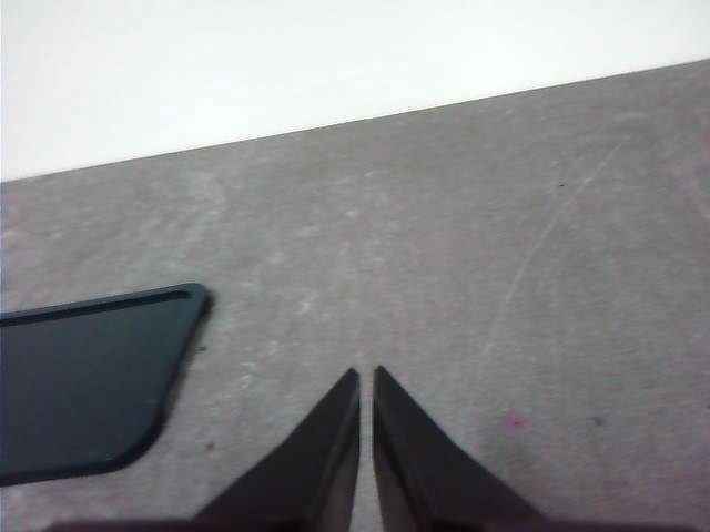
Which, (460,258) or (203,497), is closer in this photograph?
(203,497)

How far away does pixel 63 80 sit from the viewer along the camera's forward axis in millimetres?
657

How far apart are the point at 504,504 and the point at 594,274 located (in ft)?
0.924

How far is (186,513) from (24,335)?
24.1 cm

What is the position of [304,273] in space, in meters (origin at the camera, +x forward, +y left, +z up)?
(0.387, 0.046, -0.007)

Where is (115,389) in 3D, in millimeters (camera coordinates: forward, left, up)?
(311, 153, -78)

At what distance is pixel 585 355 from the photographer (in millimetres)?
265

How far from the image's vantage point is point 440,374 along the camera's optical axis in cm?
27.5

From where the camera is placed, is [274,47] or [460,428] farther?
[274,47]

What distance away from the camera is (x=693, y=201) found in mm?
364

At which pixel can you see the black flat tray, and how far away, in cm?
(78, 378), 32.8 cm

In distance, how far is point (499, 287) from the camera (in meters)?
0.326

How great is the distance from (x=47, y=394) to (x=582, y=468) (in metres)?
0.314

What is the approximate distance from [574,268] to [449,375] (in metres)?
0.120

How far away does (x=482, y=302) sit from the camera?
0.317 m

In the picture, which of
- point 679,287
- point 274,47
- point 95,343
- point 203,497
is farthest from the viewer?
point 274,47

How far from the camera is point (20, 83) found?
2.166 feet

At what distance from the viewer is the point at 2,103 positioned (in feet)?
2.220
